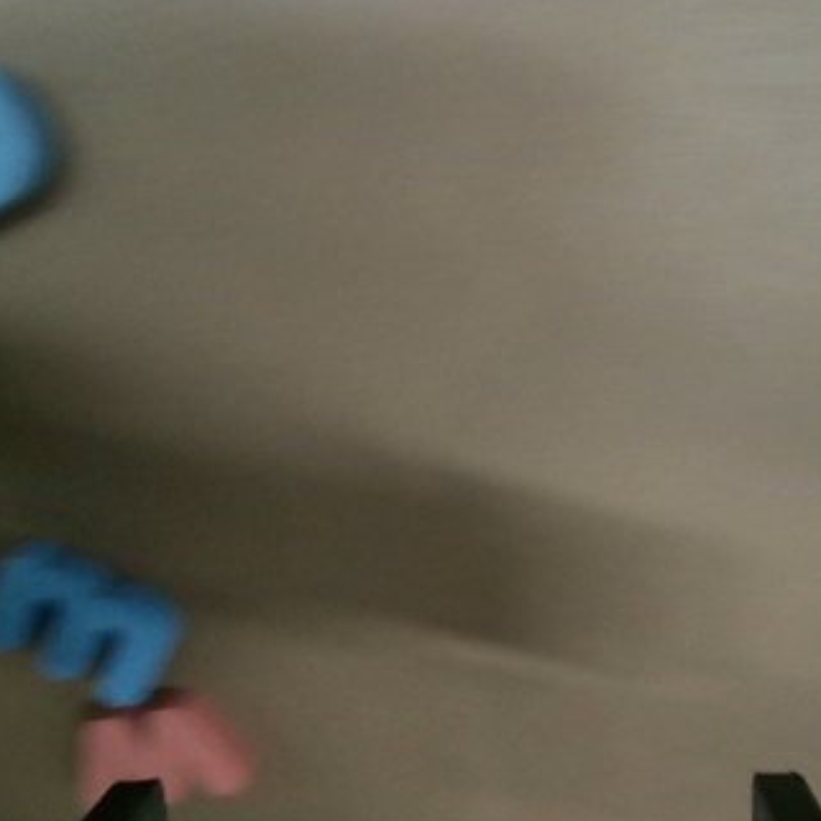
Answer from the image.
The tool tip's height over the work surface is 49 mm.
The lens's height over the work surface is 187 mm.
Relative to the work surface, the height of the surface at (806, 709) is 0 mm.
